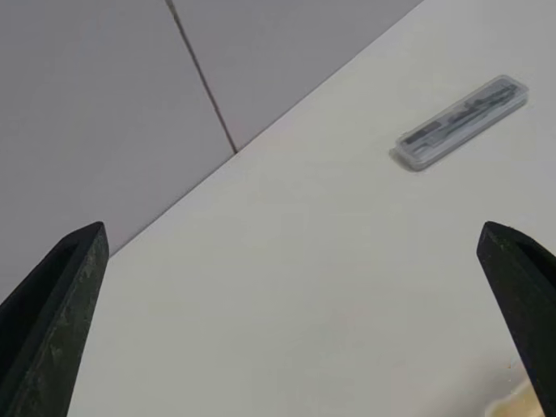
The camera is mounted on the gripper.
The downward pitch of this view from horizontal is 48°.
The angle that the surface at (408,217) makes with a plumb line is 90°.
